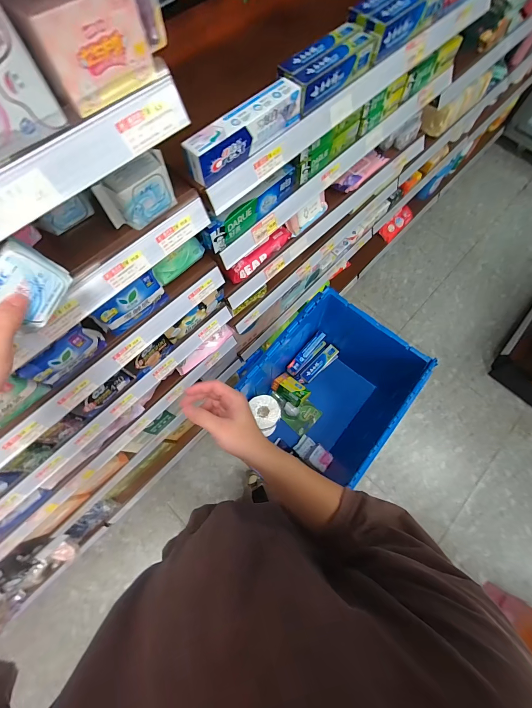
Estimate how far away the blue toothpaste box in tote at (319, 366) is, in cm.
120.9
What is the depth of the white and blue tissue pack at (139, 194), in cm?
39.5
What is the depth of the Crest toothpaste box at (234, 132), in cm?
45.3
